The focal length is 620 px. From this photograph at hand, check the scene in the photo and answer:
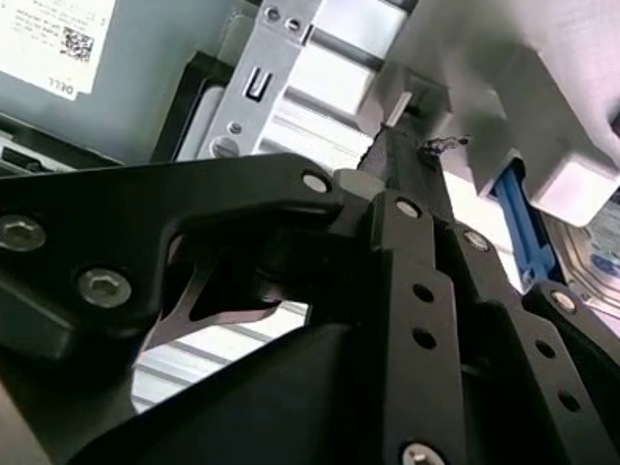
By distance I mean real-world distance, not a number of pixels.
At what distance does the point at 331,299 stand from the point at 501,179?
0.26 meters

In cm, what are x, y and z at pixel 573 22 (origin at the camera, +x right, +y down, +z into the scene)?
(14.7, -11.7, 33.1)

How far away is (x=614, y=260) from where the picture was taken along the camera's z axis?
0.29 m

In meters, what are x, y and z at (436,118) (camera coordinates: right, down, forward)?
(0.070, -0.063, 0.336)

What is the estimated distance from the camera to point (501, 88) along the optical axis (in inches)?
13.72

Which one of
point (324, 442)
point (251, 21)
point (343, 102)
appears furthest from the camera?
point (343, 102)

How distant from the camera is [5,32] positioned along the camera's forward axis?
21.0 centimetres

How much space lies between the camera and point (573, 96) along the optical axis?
13.92 inches

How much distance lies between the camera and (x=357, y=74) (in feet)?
1.21

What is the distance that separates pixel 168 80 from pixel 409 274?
14.6 centimetres

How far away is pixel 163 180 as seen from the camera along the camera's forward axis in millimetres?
97

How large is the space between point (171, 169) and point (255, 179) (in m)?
0.02

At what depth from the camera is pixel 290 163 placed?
117mm

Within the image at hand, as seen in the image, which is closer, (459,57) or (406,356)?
(406,356)

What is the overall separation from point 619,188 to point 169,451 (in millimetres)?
382

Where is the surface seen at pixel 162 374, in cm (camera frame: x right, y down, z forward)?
(-12.2, 11.8, 53.0)

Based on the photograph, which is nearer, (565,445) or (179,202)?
(565,445)

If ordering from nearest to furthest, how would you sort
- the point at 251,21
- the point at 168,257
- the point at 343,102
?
the point at 168,257 < the point at 251,21 < the point at 343,102

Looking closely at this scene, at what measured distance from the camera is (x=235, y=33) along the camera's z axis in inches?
7.91

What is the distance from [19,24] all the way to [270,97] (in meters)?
0.09

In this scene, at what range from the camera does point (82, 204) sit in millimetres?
86

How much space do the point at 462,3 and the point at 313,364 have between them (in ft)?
0.99

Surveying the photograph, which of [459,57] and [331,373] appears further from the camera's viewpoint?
[459,57]
